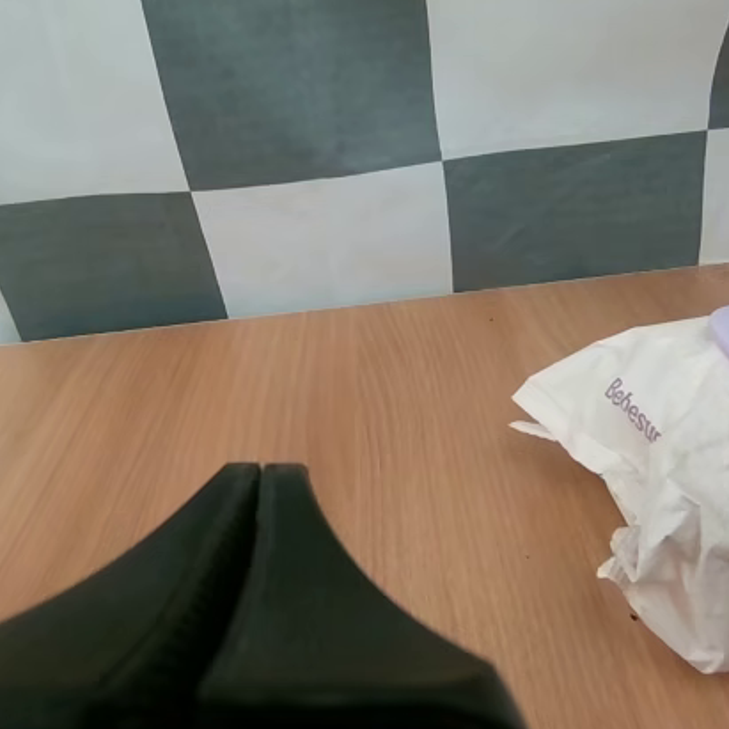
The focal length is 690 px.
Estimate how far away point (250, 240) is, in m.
0.436
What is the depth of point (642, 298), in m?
0.406
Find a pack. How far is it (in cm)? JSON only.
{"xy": [724, 490], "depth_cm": 20.0}
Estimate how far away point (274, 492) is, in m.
0.110
